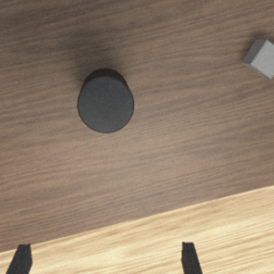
From the lens, the cube at 264,58 is about 29.9 cm away.
A straight line from the cube at 264,58 to the cylinder at 106,101 would be 13.5 cm long.
The camera is separated from the point at 50,267 by 35.8 cm.
The point at 136,155 sits 33.4 cm from the camera.
From where the picture was taken, the cylinder at 106,101 is about 25.4 cm away.
